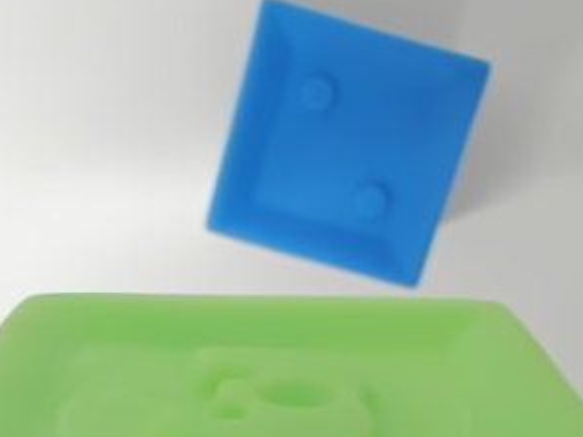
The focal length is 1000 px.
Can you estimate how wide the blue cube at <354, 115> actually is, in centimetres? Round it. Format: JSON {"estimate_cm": 5}
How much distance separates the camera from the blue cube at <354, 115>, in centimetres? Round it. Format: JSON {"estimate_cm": 23}
